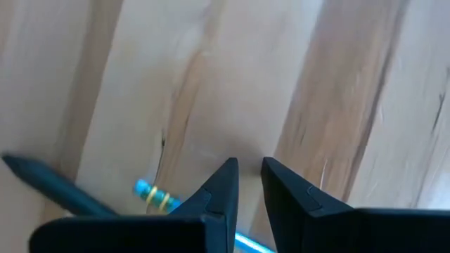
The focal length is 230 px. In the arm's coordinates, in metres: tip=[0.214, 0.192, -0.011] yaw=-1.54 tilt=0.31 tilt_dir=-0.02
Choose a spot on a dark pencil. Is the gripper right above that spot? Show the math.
Dark pencil: pixel (48, 184)
Going straight down, the gripper lands at: (250, 164)
Gap right in the image ≈ -0.094 m
Gap up in the image ≈ -0.008 m
Image right, in the arm's axes = (cos(yaw), sin(yaw)) = (cos(-1.54), sin(-1.54)) = (0.031, -1.000)
Image up, in the arm's axes = (-sin(yaw), cos(yaw)) = (1.000, 0.031)
Move = gap right × image right + gap up × image up = -0.094 × (0.031, -1.000) + (-0.008) × (1.000, 0.031) = (-0.011, 0.094) m
Goal = tip + move = (0.214, 0.192) + (-0.011, 0.094) = (0.203, 0.286) m
Length of the move = √((-0.011)² + 0.094²) = 0.095 m
Lined up (within 0.02 m)? 0.095 ≥ 0.02, so no
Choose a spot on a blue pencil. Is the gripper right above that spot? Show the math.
Blue pencil: pixel (152, 191)
Going straight down, the gripper lands at: (250, 164)
Gap right in the image ≈ -0.048 m
Gap up in the image ≈ -0.014 m
Image right, in the arm's axes = (cos(yaw), sin(yaw)) = (cos(-1.54), sin(-1.54)) = (0.031, -1.000)
Image up, in the arm's axes = (-sin(yaw), cos(yaw)) = (1.000, 0.031)
Move = gap right × image right + gap up × image up = -0.048 × (0.031, -1.000) + (-0.014) × (1.000, 0.031) = (-0.015, 0.048) m
Goal = tip + move = (0.214, 0.192) + (-0.015, 0.048) = (0.199, 0.240) m
Length of the move = √((-0.015)² + 0.048²) = 0.050 m
Lined up (within 0.02 m)? 0.050 ≥ 0.02, so no
